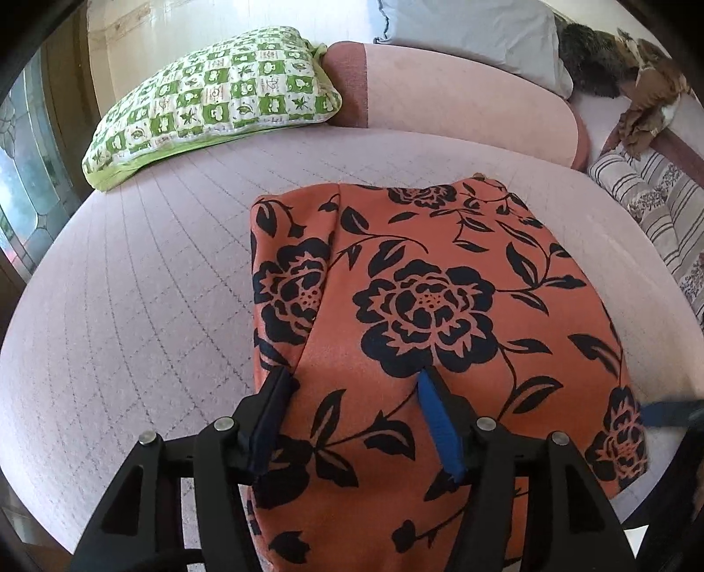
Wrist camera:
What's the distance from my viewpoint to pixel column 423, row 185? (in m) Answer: 0.315 m
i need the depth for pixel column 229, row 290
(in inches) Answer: 7.8 in
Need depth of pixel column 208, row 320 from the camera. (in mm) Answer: 179 mm
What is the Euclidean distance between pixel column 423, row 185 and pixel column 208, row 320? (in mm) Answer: 289 mm
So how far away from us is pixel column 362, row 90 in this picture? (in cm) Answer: 45.6 cm
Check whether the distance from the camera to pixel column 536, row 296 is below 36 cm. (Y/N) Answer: Y
